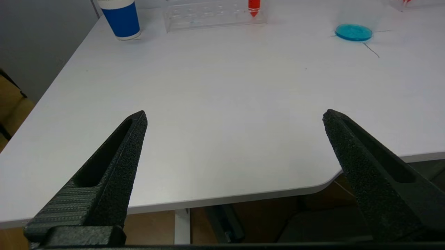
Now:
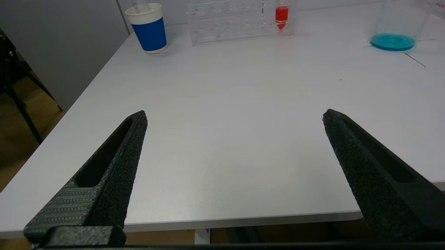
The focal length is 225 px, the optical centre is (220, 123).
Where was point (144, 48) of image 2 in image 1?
[116, 34]
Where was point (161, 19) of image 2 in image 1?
[133, 4]
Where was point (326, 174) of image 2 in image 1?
[291, 155]
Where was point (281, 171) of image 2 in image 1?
[252, 154]
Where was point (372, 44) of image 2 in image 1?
[336, 34]
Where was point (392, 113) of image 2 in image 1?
[349, 99]
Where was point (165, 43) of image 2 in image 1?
[138, 29]
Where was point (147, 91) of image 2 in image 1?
[122, 80]
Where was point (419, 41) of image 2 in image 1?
[376, 32]
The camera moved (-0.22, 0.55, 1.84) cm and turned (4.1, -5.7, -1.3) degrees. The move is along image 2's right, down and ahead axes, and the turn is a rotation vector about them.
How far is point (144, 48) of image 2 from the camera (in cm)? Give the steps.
In image 1: (116, 34)
Lens distortion: small
With the camera's turn undone = (116, 34) rotated by (-4.1, 5.7, 1.3) degrees = (146, 53)
Parallax in y = 53 - 48 = 5 px, too small to triangulate
Estimated depth: about 51.3 cm
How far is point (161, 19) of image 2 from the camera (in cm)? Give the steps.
In image 1: (133, 4)
Lens distortion: small
With the camera's turn undone = (133, 4) rotated by (-4.1, 5.7, 1.3) degrees = (163, 26)
Parallax in y = 26 - 19 = 7 px, too small to triangulate
Estimated depth: about 48.8 cm
